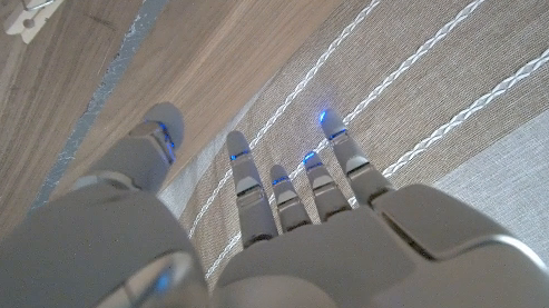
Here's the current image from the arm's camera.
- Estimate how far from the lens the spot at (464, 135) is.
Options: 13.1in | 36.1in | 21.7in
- 13.1in
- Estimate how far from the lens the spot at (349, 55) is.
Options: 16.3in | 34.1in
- 16.3in
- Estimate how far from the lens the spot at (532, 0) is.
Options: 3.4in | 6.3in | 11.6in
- 11.6in
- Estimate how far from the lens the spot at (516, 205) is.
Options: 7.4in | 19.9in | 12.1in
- 12.1in
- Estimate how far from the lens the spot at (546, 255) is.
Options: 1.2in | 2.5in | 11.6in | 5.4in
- 11.6in
